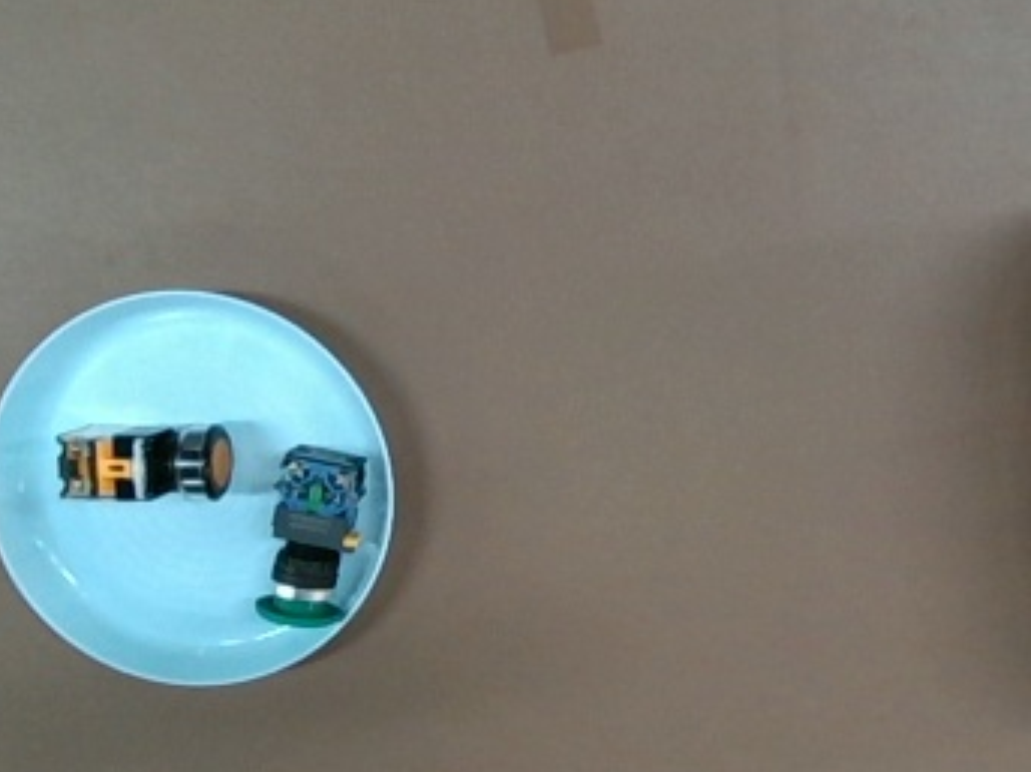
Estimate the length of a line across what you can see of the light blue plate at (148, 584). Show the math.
True size ~ 18.4 cm
Edge pixels: (187, 292), (187, 683)
Size in pixels = 683 - 292 = 391 px
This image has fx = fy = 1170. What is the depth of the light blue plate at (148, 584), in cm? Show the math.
Depth = focal length * true size / size in pixels = 1170 * 18.4 / 391 = 55.1 cm
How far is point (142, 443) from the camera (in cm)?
50.4
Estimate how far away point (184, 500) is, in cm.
54.9
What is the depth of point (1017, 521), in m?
0.561
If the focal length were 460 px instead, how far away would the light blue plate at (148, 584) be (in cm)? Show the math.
Depth = focal length * true size / size in pixels = 460 * 18.4 / 391 = 21.6 cm
